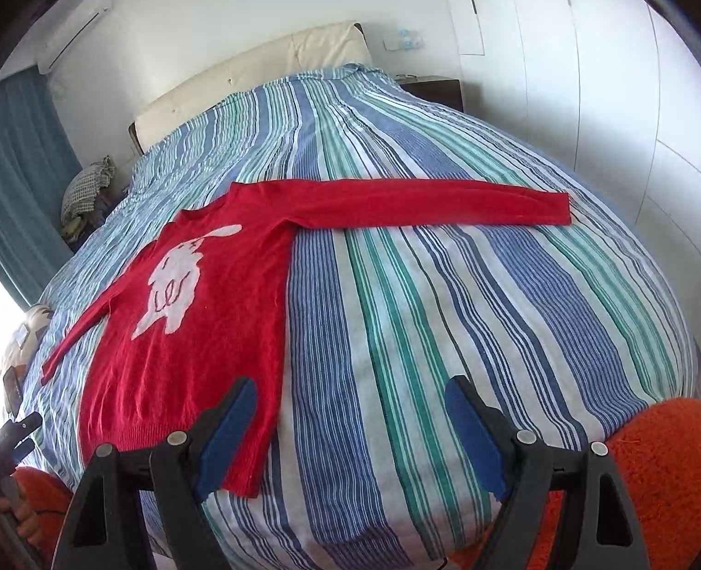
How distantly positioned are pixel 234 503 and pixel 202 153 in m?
1.437

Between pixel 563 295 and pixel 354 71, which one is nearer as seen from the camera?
pixel 563 295

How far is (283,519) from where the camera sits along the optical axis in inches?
5.13

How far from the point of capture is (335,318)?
0.749 ft

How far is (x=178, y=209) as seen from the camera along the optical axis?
0.588 metres

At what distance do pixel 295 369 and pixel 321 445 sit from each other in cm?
6.2

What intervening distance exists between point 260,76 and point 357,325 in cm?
172.3

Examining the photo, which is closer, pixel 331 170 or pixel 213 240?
pixel 213 240

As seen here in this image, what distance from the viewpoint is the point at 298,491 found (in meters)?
0.142

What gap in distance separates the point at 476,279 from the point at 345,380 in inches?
5.26

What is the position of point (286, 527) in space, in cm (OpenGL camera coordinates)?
(-4.1, -15.4, -12.7)

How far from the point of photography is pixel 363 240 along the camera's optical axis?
11.52 inches

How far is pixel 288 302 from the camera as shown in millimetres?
252

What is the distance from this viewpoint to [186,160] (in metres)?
1.168

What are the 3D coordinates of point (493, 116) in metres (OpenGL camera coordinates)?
(0.903, 1.089, -1.399)

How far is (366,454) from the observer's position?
0.494ft

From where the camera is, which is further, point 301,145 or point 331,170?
point 301,145

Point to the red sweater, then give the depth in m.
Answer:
[199,347], 0.232 m
